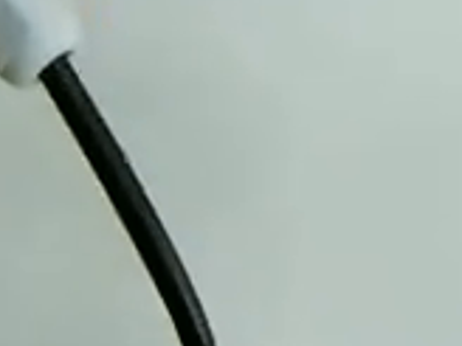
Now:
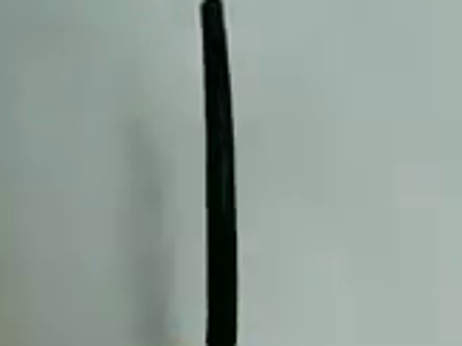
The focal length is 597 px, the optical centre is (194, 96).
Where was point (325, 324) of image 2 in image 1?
[204, 87]
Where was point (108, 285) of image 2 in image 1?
[105, 96]
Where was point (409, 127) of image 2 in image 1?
[223, 19]
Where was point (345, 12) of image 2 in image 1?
out of view
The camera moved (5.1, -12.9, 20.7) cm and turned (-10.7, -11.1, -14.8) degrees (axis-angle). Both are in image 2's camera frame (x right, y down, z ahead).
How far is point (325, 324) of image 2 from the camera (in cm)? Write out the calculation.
Same point in image 1: (204, 87)
Lens distortion: too large to triangulate
Depth by eye ≈ 15.8 cm
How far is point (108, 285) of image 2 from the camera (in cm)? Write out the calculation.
Same point in image 1: (105, 96)
Lens distortion: too large to triangulate
Depth by eye ≈ 16.5 cm
